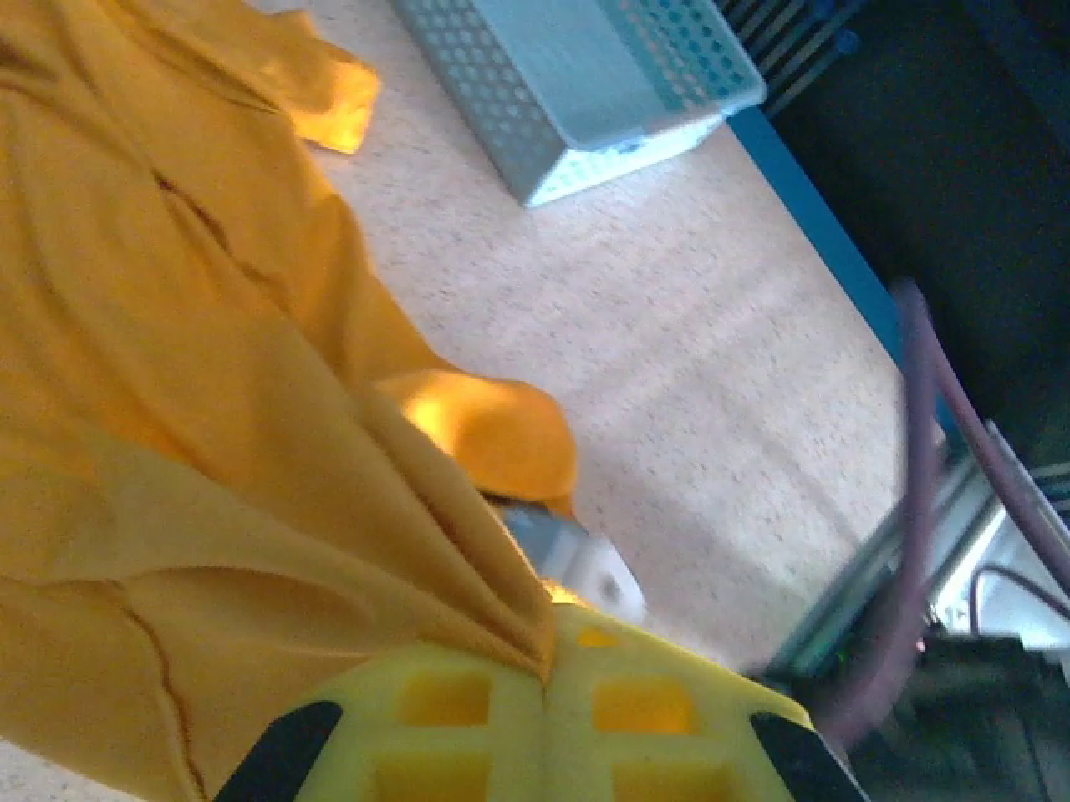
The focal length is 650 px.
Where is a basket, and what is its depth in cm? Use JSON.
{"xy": [577, 92], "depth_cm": 52.7}
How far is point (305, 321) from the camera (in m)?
0.352
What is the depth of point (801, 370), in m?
0.537
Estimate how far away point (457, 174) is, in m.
0.456
